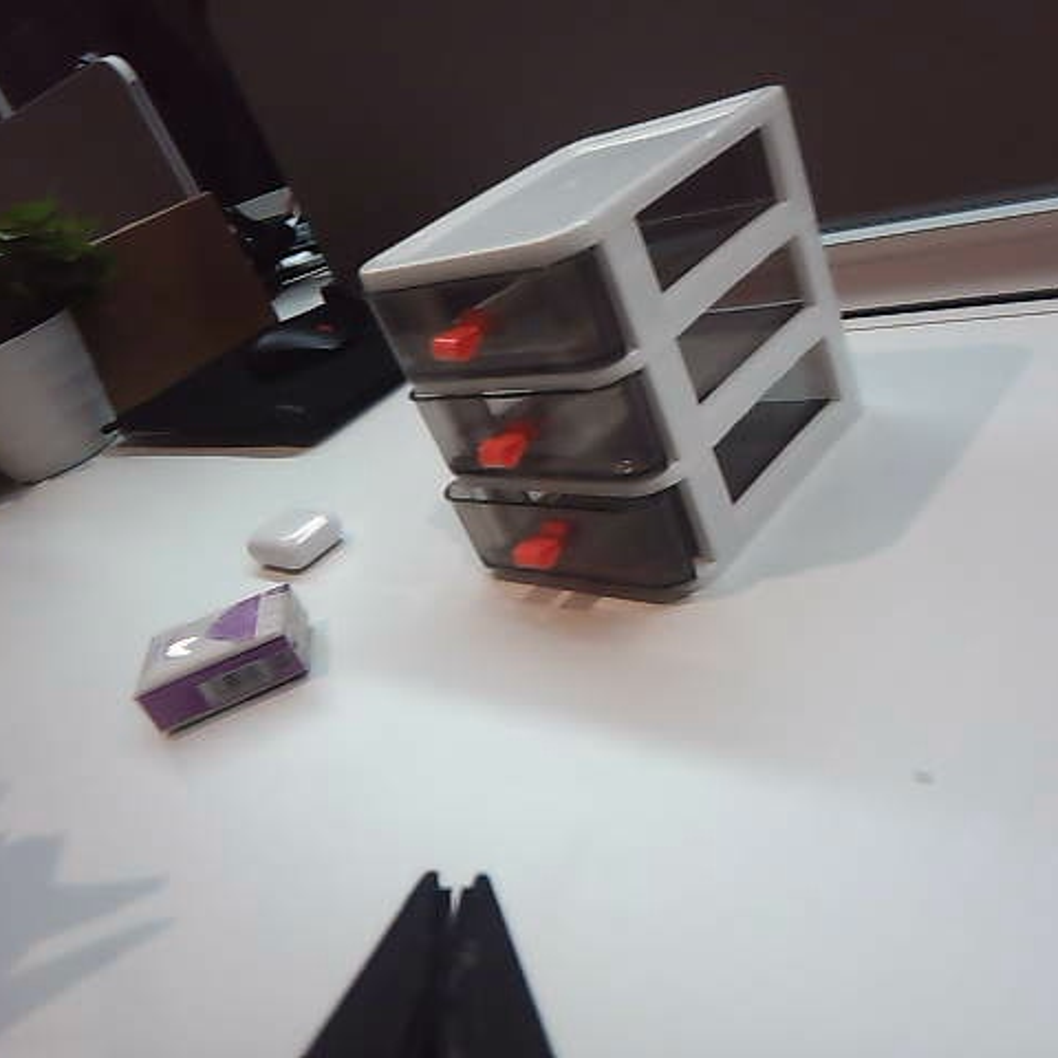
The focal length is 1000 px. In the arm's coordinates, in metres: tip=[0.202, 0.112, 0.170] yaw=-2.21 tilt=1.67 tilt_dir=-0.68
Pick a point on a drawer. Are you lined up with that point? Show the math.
Drawer: at (600, 541)
Spot straight below the gripper: below the picture
Gap right in the picture ≈ -0.013 m
Gap up in the picture ≈ 0.304 m
Picture right, in the arm's axes = (cos(yaw), sin(yaw)) = (cos(-2.21), sin(-2.21)) = (-0.597, -0.803)
Picture up, in the arm's axes = (-sin(yaw), cos(yaw)) = (0.803, -0.597)
Move = gap right × picture right + gap up × picture up = -0.013 × (-0.597, -0.803) + 0.304 × (0.803, -0.597) = (0.252, -0.171) m
Goal = tip + move = (0.202, 0.112) + (0.252, -0.171) = (0.454, -0.059) m
Length of the move = √(0.252² + (-0.171)²) = 0.305 m
Lined up (within 0.02 m)? 0.305 ≥ 0.02, so no
